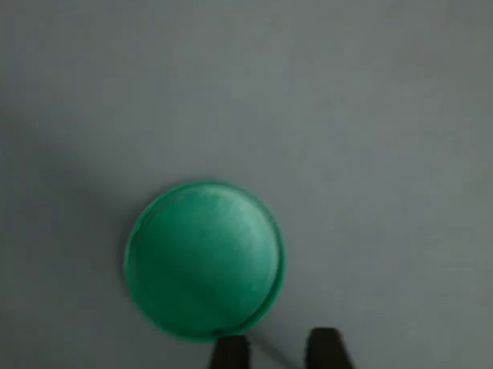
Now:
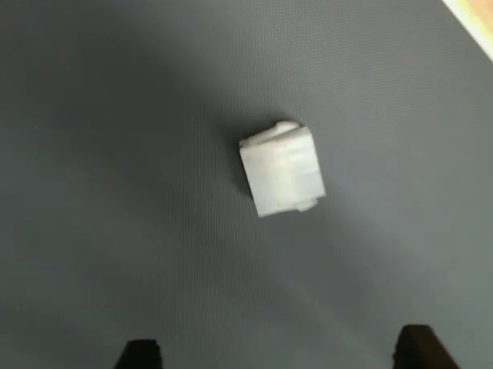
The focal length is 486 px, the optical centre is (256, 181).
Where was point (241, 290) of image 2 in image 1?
[278, 20]
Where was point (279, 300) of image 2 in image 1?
[307, 27]
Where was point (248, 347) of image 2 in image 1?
[287, 70]
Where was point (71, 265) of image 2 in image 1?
[157, 4]
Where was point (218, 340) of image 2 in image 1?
[264, 64]
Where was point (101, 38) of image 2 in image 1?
out of view
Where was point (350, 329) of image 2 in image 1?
[365, 50]
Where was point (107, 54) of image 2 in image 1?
out of view
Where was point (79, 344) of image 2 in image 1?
[162, 69]
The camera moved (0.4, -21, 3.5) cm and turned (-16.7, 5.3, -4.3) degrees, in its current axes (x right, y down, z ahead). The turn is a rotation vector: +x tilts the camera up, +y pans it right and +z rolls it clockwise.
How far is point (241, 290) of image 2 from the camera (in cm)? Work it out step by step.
Same point in image 1: (278, 20)
Lens distortion: small
Without the rotation = (278, 20) rotated by (16.7, -5.3, 4.3) degrees = (252, -158)
Shift in y = -158 - 290 = -448 px
Pixels from centre = -158 - 181 = -339 px
Depth = (focal length * move down - pixels from centre * move ahead) / shift = (486 * (-21) - (-339) * 3.5) / (-448) = (-10206 - (-1186.5)) / (-448) = -9019.5 / (-448) = 20.1 cm
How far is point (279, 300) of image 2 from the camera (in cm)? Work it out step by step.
Same point in image 1: (307, 27)
Lens distortion: small
Without the rotation = (307, 27) rotated by (16.7, -5.3, 4.3) degrees = (285, -145)
Shift in y = -145 - 300 = -445 px
Pixels from centre = -145 - 181 = -326 px
Depth = (focal length * move down - pixels from centre * move ahead) / shift = (486 * (-21) - (-326) * 3.5) / (-445) = (-10206 - (-1141)) / (-445) = -9065 / (-445) = 20.4 cm
